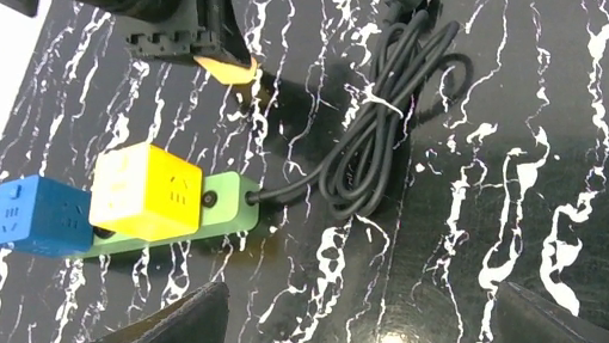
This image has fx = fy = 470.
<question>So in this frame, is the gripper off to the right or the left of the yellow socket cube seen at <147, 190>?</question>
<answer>right</answer>
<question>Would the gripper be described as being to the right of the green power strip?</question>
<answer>yes</answer>
